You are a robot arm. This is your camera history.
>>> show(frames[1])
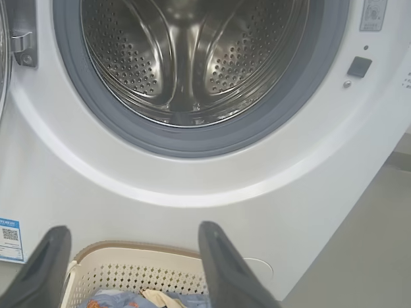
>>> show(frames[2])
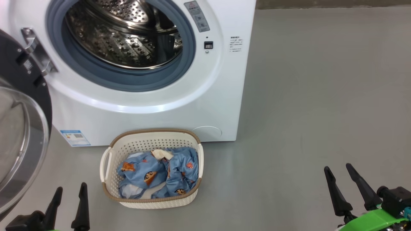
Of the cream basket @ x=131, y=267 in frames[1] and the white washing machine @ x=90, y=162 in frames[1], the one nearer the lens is the white washing machine.
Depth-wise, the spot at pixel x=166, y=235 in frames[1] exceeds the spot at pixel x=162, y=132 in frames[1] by 8 cm.
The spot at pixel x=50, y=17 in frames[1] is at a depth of 34 cm.
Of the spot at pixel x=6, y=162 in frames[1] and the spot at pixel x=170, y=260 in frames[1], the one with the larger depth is the spot at pixel x=170, y=260 in frames[1].
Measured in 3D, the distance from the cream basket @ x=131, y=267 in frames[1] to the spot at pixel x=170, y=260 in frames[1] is 7 cm.
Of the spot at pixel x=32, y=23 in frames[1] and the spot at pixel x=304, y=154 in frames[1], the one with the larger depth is the spot at pixel x=304, y=154 in frames[1].
